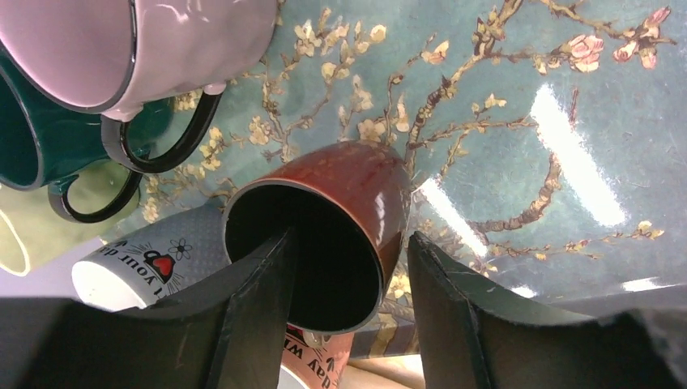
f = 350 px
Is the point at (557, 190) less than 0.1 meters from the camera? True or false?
false
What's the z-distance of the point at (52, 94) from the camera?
0.141 meters
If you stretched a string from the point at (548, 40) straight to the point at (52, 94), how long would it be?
0.203 meters
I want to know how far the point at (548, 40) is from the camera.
0.141 meters
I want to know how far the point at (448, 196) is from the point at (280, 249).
0.104 meters
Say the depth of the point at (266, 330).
0.099 meters
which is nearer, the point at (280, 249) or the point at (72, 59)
the point at (280, 249)
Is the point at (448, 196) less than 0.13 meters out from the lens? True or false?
false
